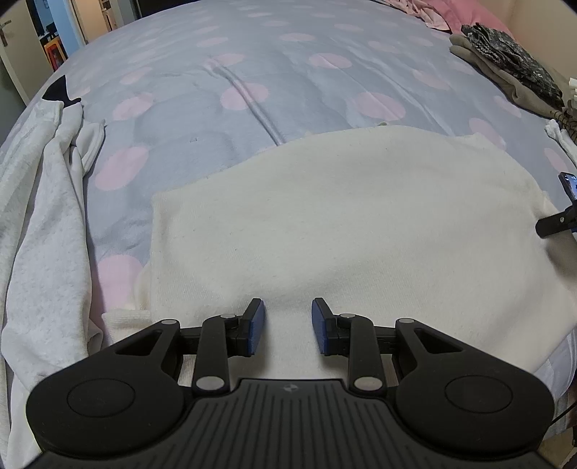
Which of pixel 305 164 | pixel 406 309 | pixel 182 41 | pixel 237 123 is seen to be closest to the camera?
pixel 406 309

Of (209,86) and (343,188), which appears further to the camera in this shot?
(209,86)

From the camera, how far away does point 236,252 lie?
0.174m

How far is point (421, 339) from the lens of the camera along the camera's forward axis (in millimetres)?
85

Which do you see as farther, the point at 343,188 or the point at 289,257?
the point at 343,188

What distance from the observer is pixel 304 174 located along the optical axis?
20.9cm

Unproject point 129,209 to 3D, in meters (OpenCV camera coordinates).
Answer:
(-0.155, -0.032, 0.221)

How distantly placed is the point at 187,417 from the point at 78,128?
40.8cm

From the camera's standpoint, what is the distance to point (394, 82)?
13.34 inches

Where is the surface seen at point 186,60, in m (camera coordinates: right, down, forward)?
(-0.197, -0.338, 0.389)

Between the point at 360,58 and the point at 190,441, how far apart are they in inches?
20.29

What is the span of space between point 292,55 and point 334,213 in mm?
351

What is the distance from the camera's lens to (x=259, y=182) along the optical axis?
8.15 inches

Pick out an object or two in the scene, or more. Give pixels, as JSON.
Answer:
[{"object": "pale grey garment", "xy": [43, 231]}, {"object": "doorway", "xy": [54, 39]}]

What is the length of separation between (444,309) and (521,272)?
0.097 meters

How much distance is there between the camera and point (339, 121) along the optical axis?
0.910 feet

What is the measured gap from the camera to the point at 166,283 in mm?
161

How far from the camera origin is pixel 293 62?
36.3 cm
